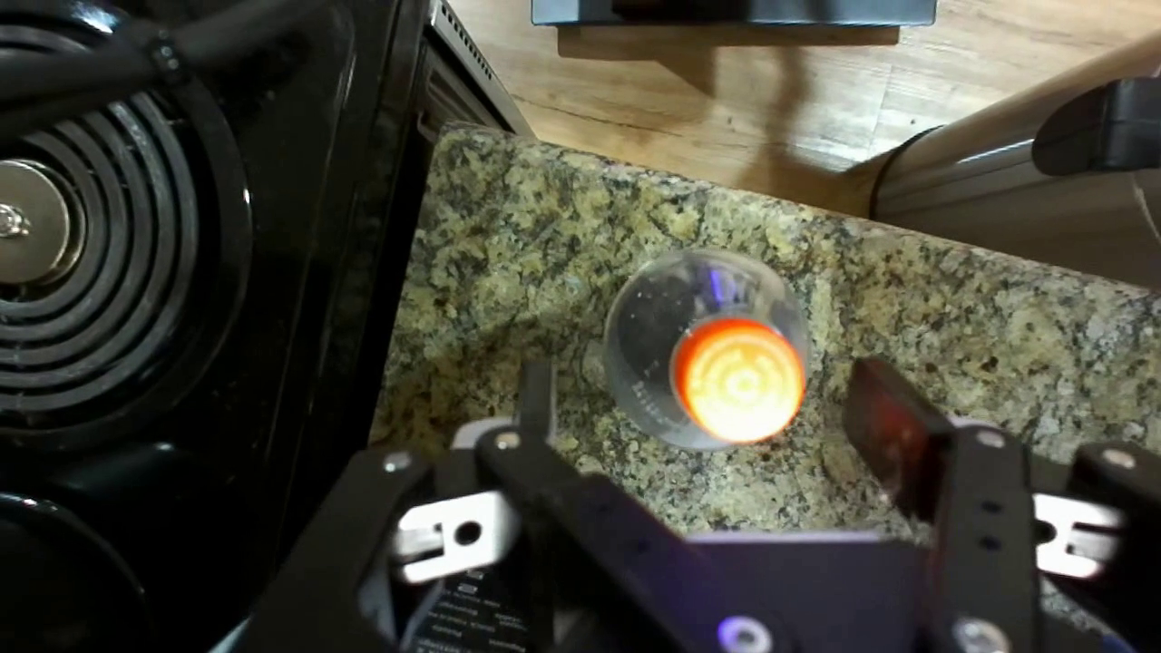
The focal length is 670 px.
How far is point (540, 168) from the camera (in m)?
0.378
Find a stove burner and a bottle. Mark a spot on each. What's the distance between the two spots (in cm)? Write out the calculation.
Stove burner: pixel (42, 228), depth: about 34.0 cm
Bottle: pixel (707, 355), depth: about 15.8 cm
Offset in the image plane: about 31.1 cm
Depth offset = 34.0 - 15.8 = 18.2 cm
Straight-line distance = sqrt(offset in the image plane^2 + depth offset^2) = sqrt(31.1^2 + 18.2^2) = 36.0 cm
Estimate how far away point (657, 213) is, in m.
0.376
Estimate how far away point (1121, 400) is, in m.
0.369
